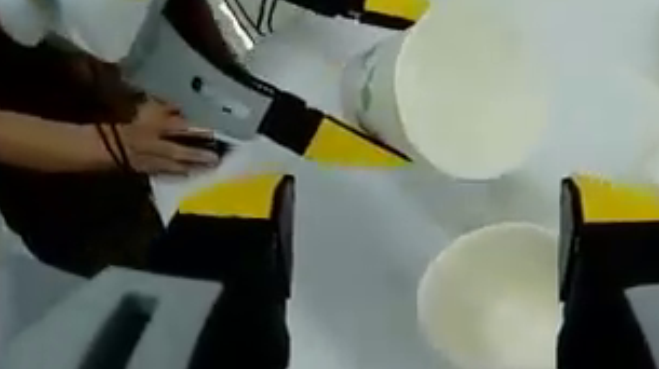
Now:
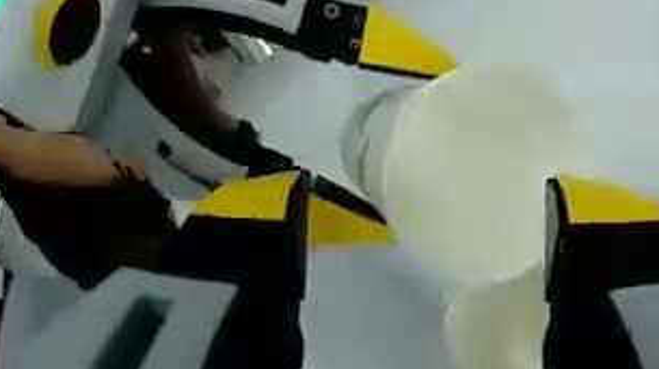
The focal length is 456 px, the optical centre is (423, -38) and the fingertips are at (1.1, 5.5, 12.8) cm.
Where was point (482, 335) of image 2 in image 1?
[454, 303]
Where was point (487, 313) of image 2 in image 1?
[458, 278]
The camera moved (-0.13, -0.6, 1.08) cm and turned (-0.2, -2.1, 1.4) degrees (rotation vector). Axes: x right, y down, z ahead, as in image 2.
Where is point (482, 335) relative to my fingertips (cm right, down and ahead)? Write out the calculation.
Match in image 1: (454, 303)
Lens distortion: too large to triangulate
Depth by eye: about 14.0 cm
Right of the camera: about 2.4 cm
Down from the camera: about 15.4 cm
From the fingertips = (right, down, depth) - fingertips = (2.4, 15.4, 14.0) - (1.1, 5.5, 12.8) = (1.3, 9.9, 1.2) cm
Between the fingers? no
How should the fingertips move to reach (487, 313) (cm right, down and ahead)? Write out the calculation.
Match in image 1: (458, 278)
Lens distortion: too large to triangulate
Depth by eye: about 14.8 cm
Right of the camera: about 2.7 cm
Down from the camera: about 14.8 cm
From the fingertips = (right, down, depth) - fingertips = (2.7, 14.8, 14.8) - (1.1, 5.5, 12.8) = (1.6, 9.3, 2.0) cm
Between the fingers? no
